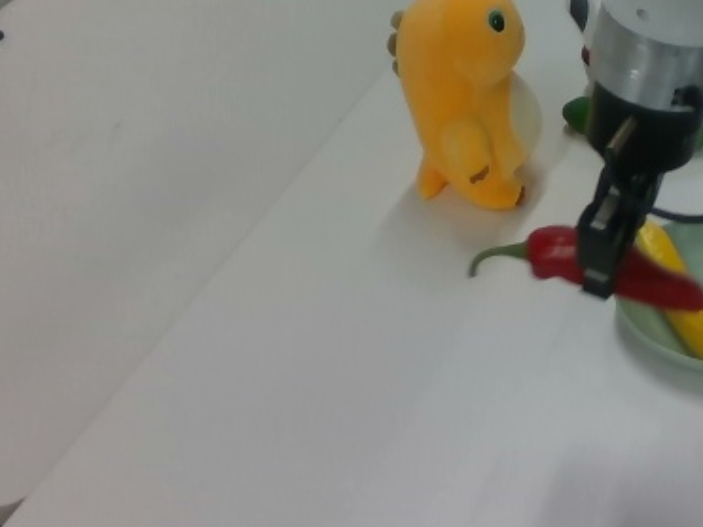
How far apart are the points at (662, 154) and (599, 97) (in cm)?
5.3
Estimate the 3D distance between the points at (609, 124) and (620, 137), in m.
0.01
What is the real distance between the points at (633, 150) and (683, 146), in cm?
3.2
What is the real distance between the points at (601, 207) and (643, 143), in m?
0.05
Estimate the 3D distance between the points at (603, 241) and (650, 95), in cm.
10.4
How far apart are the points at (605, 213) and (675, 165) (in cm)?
5.4
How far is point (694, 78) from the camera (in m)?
0.69
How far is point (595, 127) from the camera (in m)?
0.74
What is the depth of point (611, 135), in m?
0.73
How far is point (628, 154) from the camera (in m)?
0.73
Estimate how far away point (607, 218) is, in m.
0.74
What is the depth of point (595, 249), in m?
0.76
